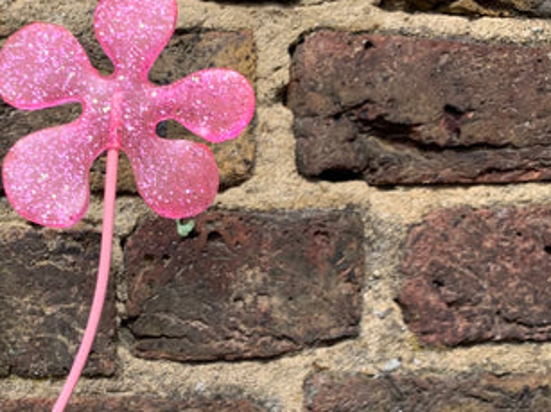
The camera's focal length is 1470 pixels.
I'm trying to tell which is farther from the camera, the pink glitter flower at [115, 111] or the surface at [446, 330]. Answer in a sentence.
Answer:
Of the pink glitter flower at [115, 111] and the surface at [446, 330], the one with the larger depth is the surface at [446, 330].
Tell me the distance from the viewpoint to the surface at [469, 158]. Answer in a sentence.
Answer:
The camera sees the surface at [469, 158] at a depth of 0.571 m.
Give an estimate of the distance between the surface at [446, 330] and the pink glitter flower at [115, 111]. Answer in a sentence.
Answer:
Measured point to point, the surface at [446, 330] and the pink glitter flower at [115, 111] are 0.170 m apart.
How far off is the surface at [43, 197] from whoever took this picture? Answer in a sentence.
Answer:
Seen from the camera, the surface at [43, 197] lies at a depth of 0.497 m.
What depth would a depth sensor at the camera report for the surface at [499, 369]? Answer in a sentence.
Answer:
From where the picture was taken, the surface at [499, 369] is about 0.582 m away.
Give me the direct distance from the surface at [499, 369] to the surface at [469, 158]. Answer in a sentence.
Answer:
Going straight from the surface at [499, 369] to the surface at [469, 158] covers 0.084 m.
